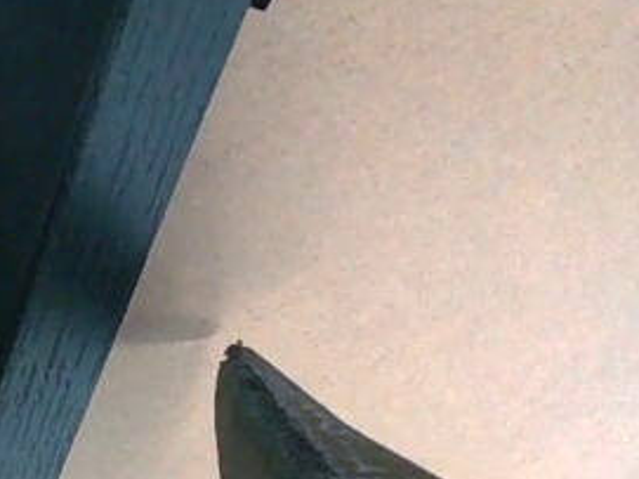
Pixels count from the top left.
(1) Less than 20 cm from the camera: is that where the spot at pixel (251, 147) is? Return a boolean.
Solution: True
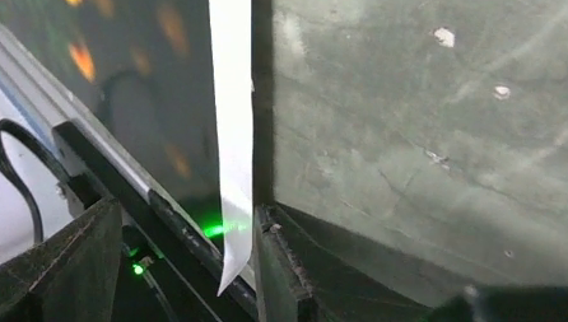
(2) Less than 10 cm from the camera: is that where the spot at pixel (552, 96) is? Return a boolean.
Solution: True
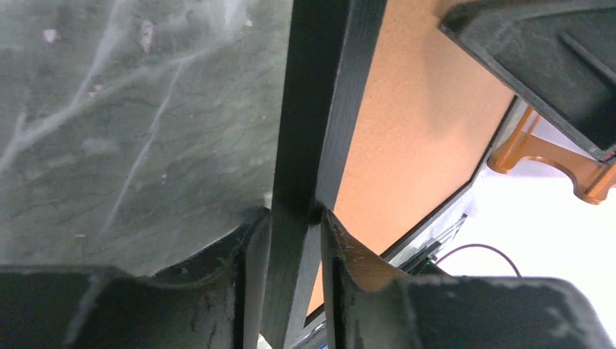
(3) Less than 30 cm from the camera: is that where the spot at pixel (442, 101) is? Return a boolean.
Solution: True
